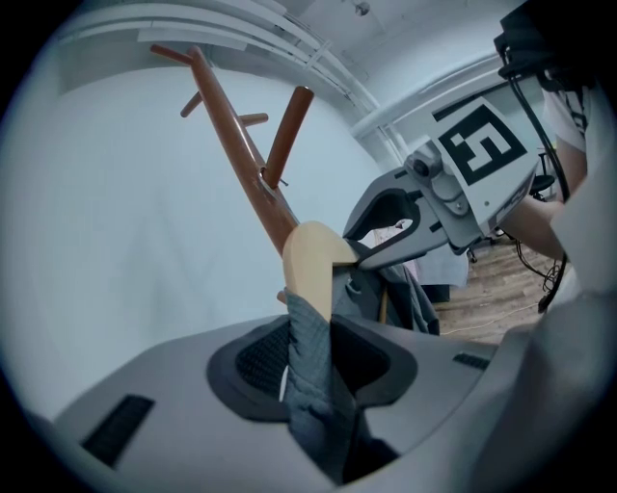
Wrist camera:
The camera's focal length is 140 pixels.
How far is the surface at (220,279) from where the picture was taken? Tell me briefly.
The camera is 38.2 cm from the surface at (220,279).
How far is the surface at (426,232) from where the picture was taken? Tell me briefly.
The camera is 11.5 cm from the surface at (426,232).
How far is the surface at (388,128) from where the picture was taken? Tell me briefly.
The camera is 140.7 cm from the surface at (388,128).
